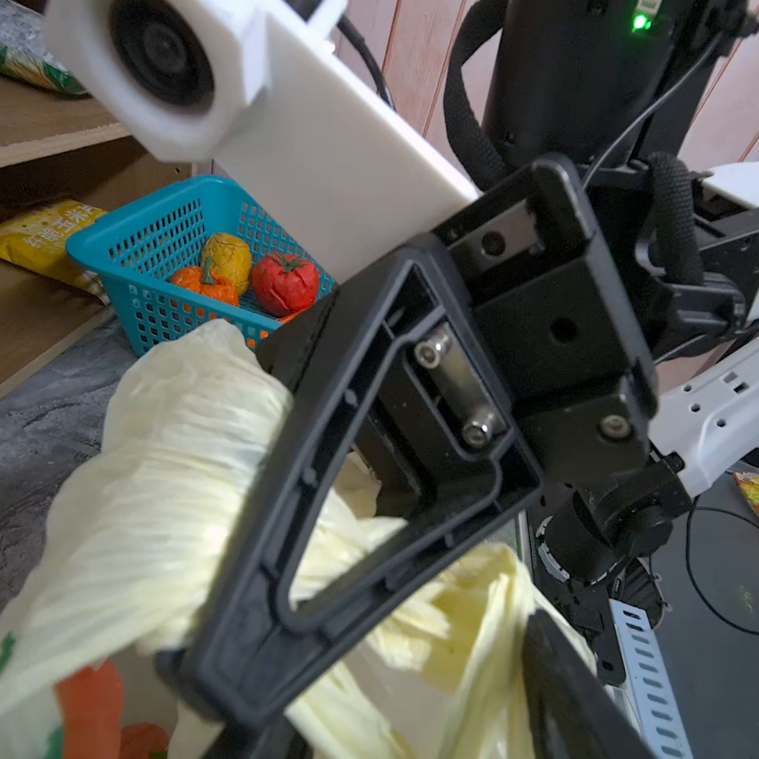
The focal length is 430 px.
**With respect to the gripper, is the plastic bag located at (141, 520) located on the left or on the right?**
Left, as far as I can tell.

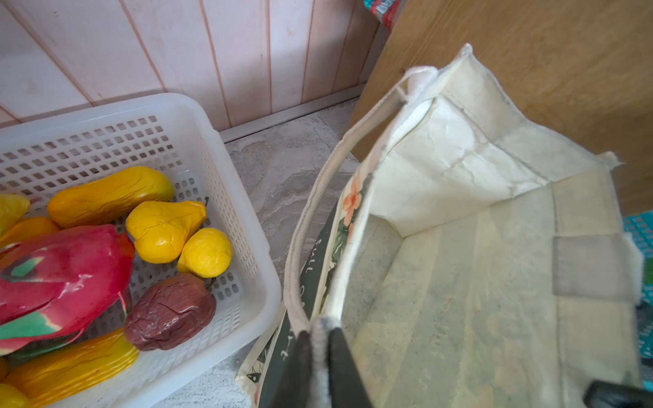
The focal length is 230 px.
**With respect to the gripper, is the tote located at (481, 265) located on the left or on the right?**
Right, as far as I can tell.

